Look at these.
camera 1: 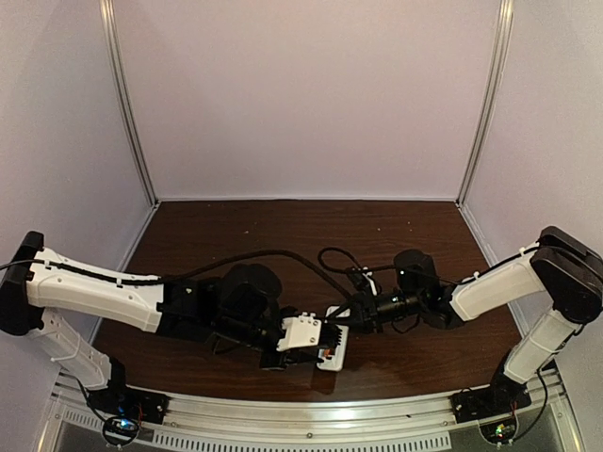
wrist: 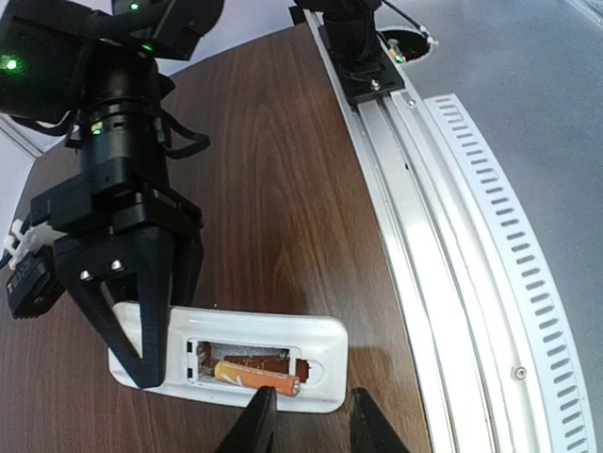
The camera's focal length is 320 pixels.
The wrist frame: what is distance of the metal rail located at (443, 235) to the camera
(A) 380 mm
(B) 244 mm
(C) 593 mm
B
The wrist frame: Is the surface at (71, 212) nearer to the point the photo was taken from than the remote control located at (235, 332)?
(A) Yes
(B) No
A
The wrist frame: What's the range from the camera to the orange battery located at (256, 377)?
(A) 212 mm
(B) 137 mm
B
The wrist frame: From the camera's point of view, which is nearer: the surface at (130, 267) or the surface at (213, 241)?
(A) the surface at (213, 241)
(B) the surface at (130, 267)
B
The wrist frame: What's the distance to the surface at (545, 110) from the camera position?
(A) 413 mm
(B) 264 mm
B
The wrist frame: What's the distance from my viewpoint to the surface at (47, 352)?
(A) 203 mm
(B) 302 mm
B
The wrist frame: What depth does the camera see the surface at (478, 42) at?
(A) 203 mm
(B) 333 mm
B
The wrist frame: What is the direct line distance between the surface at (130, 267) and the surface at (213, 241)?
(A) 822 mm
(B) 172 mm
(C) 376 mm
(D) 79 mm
B
